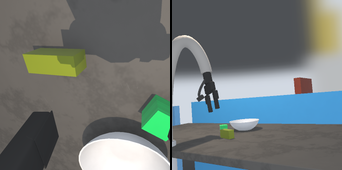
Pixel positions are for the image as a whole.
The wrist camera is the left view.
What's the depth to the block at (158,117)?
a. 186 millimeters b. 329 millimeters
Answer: a. 186 millimeters
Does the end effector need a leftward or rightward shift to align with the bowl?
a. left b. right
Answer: b. right
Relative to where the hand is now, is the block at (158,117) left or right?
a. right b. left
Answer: a. right
